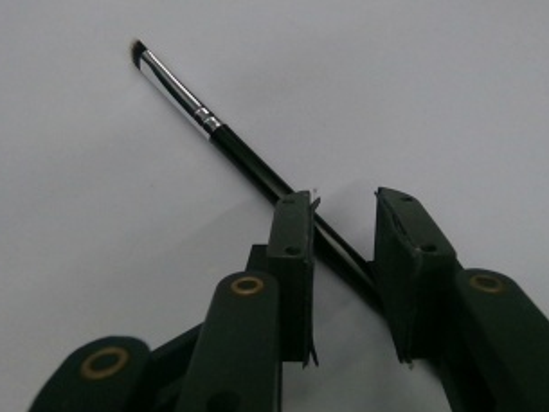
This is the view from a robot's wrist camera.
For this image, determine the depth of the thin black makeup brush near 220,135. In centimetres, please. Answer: 12.8
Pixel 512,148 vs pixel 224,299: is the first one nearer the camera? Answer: no
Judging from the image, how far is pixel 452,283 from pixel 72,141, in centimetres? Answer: 12.2
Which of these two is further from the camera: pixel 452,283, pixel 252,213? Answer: pixel 252,213
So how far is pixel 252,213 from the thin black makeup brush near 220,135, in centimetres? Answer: 2.8
